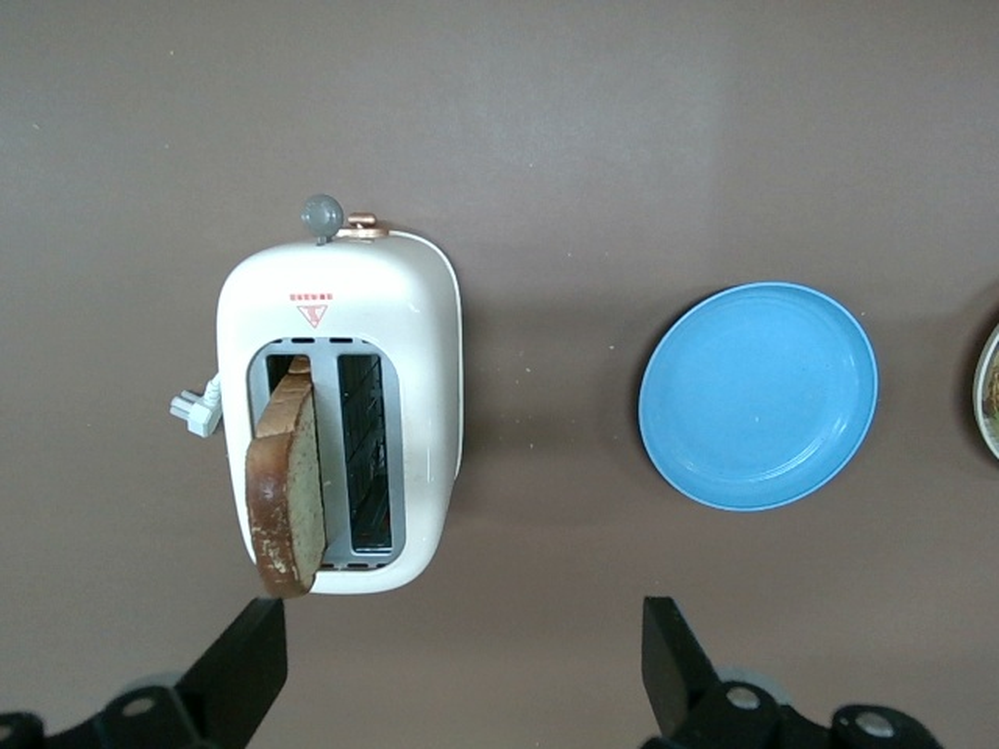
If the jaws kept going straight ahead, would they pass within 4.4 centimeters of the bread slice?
No.

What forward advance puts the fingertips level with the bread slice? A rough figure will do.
Still 14 centimeters.

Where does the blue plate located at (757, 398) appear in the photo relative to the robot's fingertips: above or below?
The blue plate located at (757, 398) appears above the robot's fingertips in the photo.

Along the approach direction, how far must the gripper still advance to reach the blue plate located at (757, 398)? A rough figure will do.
It's 36 centimeters.

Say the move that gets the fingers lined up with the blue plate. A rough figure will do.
About 23 centimeters right and 2 centimeters up.

